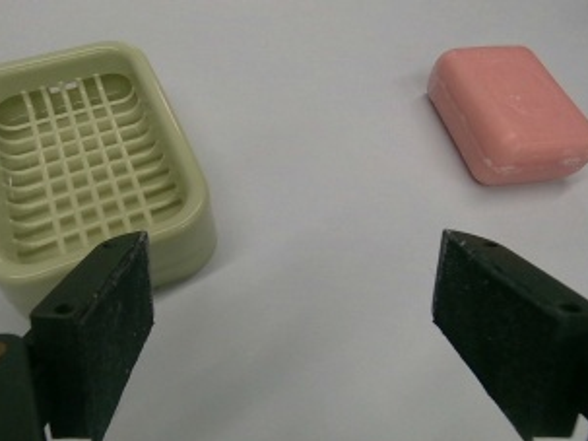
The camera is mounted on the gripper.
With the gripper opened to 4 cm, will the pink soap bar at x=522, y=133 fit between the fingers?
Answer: no
